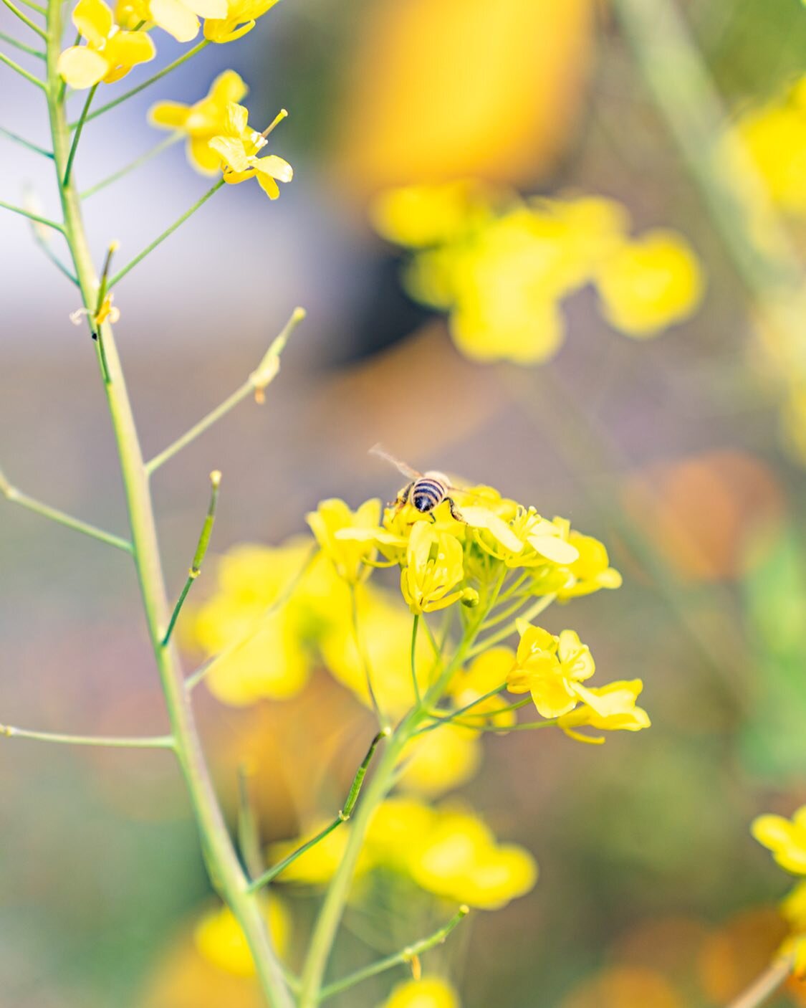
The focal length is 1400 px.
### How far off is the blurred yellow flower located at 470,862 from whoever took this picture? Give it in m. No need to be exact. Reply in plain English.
The range from the camera to the blurred yellow flower located at 470,862 is 0.16 m.

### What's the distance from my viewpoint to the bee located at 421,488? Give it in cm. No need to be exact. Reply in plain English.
From where the picture was taken, the bee located at 421,488 is about 14 cm away.

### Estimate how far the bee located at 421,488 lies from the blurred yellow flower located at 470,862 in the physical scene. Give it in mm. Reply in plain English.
From the blurred yellow flower located at 470,862 to the bee located at 421,488 it is 52 mm.

